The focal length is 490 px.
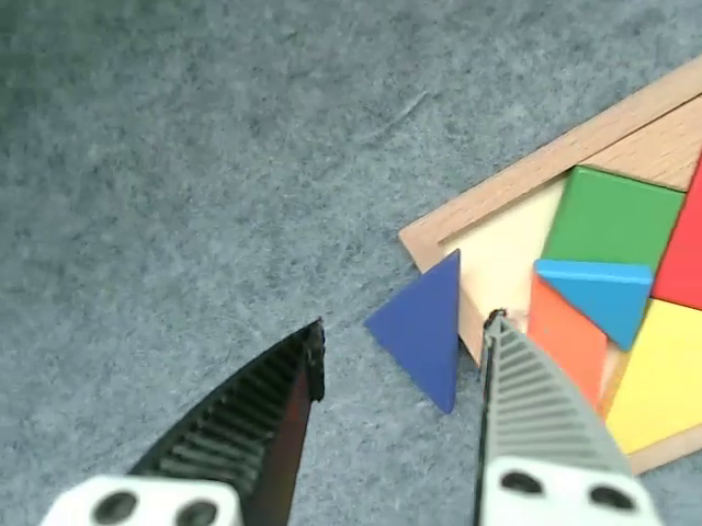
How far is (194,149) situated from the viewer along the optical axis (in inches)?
7.43

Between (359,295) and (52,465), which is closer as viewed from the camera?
(359,295)

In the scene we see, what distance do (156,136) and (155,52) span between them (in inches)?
1.19

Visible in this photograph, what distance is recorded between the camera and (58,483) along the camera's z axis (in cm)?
23.0

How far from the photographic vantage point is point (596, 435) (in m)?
0.083

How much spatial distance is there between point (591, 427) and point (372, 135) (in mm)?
123

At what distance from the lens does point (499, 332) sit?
115mm

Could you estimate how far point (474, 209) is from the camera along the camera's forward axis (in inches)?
6.71

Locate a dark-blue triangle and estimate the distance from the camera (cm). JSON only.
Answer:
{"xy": [427, 329], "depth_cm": 17.4}

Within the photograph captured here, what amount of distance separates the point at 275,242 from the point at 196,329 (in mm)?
50

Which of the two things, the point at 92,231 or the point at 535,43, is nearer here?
the point at 535,43

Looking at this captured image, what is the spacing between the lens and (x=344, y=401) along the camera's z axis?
201 millimetres

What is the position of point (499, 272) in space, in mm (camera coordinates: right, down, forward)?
(54, 3, 180)

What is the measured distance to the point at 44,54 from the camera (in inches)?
7.45

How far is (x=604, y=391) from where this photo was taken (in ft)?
0.596

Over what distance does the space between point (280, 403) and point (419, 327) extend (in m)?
0.084

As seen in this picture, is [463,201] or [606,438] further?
[463,201]

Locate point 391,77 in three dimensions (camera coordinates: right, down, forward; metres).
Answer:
(0.014, -0.065, 0.174)
